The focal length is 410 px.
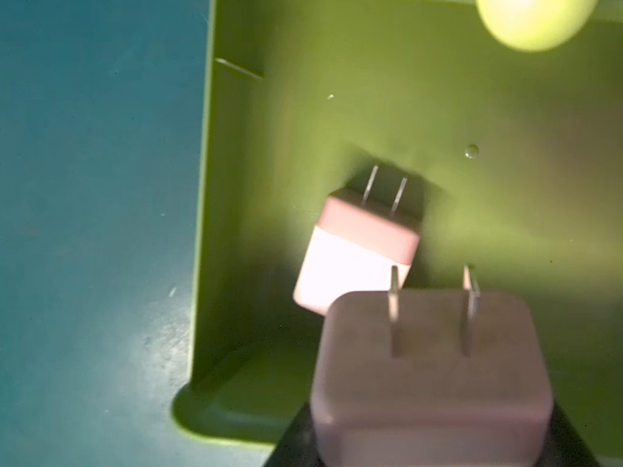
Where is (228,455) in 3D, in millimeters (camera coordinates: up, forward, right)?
(-100, 221, -36)

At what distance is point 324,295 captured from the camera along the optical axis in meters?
0.164

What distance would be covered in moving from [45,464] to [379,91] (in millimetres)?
237

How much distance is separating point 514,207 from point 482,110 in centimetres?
4.3

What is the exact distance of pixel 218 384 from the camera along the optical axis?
167mm

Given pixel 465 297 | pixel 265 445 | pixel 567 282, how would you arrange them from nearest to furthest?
pixel 465 297 < pixel 265 445 < pixel 567 282

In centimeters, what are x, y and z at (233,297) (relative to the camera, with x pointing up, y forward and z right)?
(-2.4, 18.1, -2.9)

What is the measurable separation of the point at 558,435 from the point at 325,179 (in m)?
0.135

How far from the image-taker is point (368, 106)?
0.582ft

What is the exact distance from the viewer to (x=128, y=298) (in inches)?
8.90

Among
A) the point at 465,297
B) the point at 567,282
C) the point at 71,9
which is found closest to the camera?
the point at 465,297

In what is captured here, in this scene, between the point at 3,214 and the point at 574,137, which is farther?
the point at 3,214

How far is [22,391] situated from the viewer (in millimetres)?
245

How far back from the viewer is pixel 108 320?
230 mm

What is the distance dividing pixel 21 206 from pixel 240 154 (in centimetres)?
12.6

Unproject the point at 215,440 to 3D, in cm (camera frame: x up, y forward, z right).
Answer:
(-6.0, 14.2, -2.7)

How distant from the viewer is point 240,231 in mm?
181

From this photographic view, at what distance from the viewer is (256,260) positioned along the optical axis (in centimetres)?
19.2

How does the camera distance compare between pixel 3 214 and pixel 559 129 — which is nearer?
pixel 559 129

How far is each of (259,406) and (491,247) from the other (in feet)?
0.360

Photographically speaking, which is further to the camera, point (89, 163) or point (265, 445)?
point (89, 163)

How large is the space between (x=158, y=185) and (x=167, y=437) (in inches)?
4.52

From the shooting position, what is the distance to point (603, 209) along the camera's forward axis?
15.5cm
